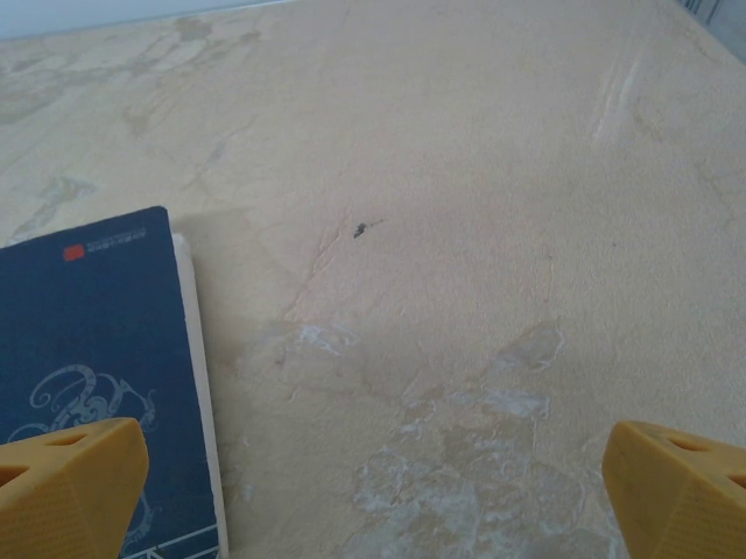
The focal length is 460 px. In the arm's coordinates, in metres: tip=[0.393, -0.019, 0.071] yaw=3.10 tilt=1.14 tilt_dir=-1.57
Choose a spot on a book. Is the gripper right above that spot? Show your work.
Book: pixel (101, 331)
Where the gripper would land: (397, 511)
Error right in the image ~ -0.099 m
Error up in the image ~ 0.054 m
Image right, in the arm's axes = (cos(yaw), sin(yaw)) = (cos(3.10), sin(3.10)) = (-0.999, 0.042)
Image up, in the arm's axes = (-sin(yaw), cos(yaw)) = (-0.042, -0.999)
Move = error right * image right + error up * image up = -0.099 * (-0.999, 0.042) + 0.054 * (-0.042, -0.999) = (0.097, -0.058) m
New position = tip + move = (0.393, -0.019) + (0.097, -0.058) = (0.490, -0.077) m
Distance to move = sqrt(0.097**2 + (-0.058)**2) = 0.113 m
Lined up (within 0.02 m)? 0.113 >= 0.02, so no
